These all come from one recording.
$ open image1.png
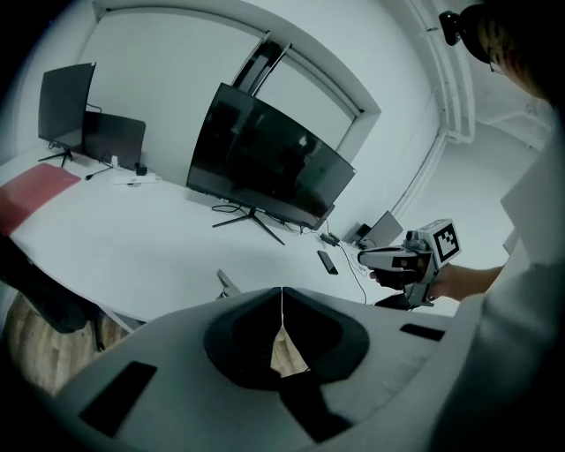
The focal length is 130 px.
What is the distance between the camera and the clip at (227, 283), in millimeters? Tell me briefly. Roughly 330 mm from the viewpoint.
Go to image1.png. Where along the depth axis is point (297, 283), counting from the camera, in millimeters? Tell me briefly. The depth is 468 mm.
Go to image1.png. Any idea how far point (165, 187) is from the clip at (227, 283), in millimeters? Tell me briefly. 539 mm or so.
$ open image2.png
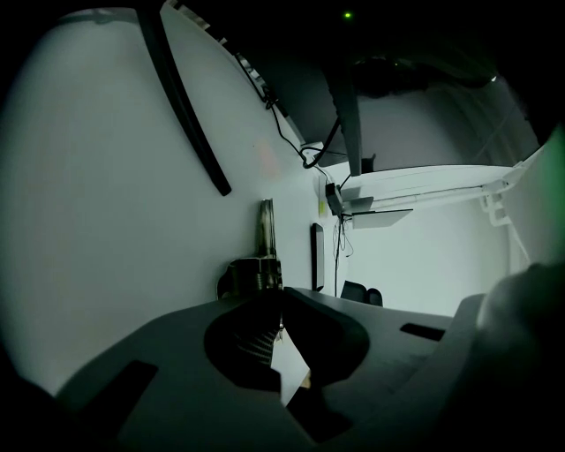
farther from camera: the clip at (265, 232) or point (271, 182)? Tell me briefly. Point (271, 182) is the farther one.
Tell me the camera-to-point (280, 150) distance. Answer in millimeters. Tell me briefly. 210 mm or so.
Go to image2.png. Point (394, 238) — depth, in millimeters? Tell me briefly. It's roughly 1266 mm from the lens.
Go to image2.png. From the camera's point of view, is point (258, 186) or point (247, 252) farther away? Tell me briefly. Point (258, 186) is deeper.
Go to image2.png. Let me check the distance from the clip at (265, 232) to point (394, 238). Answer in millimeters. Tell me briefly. Somewhere around 1741 mm.
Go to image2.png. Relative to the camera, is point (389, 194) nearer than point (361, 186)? No
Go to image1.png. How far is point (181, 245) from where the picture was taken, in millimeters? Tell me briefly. About 342 mm.
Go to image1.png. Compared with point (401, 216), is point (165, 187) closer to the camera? Yes
